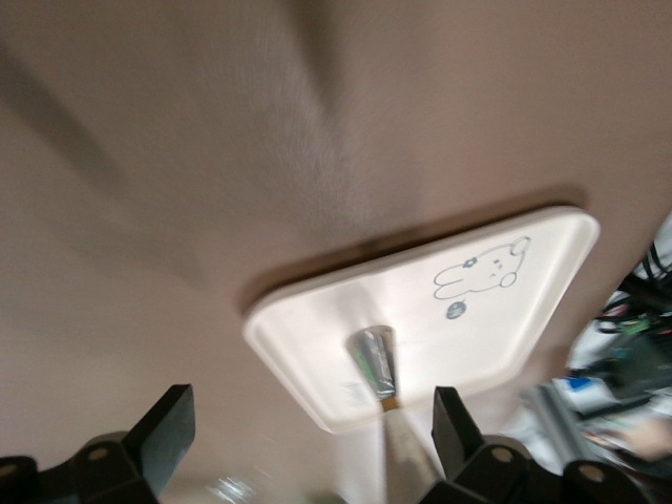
- camera-nearest of the point at (152, 340) and the bottle @ (372, 361): the point at (152, 340)
- 3D dist the bottle @ (372, 361) to the point at (394, 208): 13.9 cm
- the point at (170, 29) z distance from camera: 11.6 cm
